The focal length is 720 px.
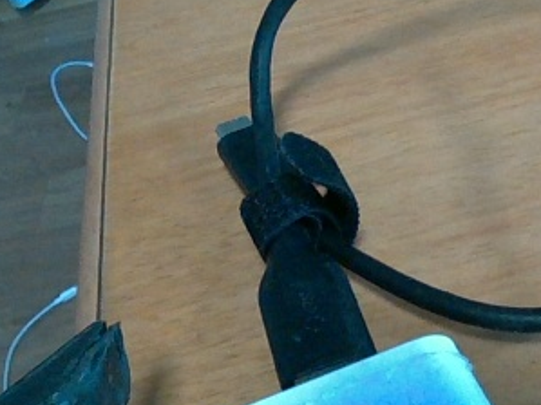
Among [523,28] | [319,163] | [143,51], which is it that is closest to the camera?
[319,163]

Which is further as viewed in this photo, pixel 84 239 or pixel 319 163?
pixel 84 239

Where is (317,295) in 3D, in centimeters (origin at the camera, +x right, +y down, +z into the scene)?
(0.8, 1.5, 11.5)

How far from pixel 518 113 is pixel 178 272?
0.08 meters

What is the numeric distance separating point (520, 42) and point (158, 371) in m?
0.12

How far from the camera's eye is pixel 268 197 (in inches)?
5.32

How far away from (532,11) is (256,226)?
0.10m

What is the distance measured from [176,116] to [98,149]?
22 millimetres

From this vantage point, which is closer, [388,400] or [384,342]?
[388,400]

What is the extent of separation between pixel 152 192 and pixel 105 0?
0.11 metres

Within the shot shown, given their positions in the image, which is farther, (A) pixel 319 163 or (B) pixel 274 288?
(A) pixel 319 163

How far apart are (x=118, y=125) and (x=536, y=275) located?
11.2 centimetres

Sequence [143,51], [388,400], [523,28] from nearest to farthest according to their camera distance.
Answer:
[388,400]
[523,28]
[143,51]

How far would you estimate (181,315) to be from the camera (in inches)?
5.53

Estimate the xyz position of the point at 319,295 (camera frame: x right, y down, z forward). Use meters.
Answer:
(0.008, 0.015, 0.115)

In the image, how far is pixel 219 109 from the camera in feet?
0.60

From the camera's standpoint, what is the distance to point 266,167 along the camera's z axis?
14.2 cm

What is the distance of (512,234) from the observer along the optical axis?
13.6cm

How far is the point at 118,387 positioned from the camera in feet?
0.35

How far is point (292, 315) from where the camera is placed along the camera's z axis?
0.11m

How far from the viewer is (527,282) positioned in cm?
12.7

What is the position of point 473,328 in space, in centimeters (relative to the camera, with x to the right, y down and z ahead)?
(3.5, 2.2, 12.3)

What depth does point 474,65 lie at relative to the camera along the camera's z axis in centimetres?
17.4
